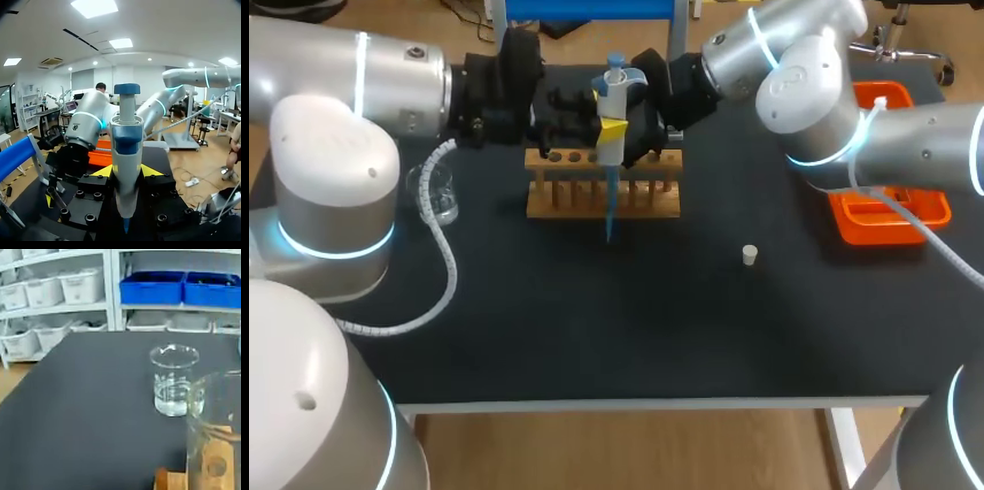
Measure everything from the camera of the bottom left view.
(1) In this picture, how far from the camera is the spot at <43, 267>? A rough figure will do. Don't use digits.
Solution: eight feet
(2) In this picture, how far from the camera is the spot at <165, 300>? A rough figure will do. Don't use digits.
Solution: six feet
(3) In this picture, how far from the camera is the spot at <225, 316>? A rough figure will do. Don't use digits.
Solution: seven feet
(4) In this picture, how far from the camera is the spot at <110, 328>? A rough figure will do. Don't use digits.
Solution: six feet
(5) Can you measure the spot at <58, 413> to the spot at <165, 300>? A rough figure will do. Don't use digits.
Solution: five feet
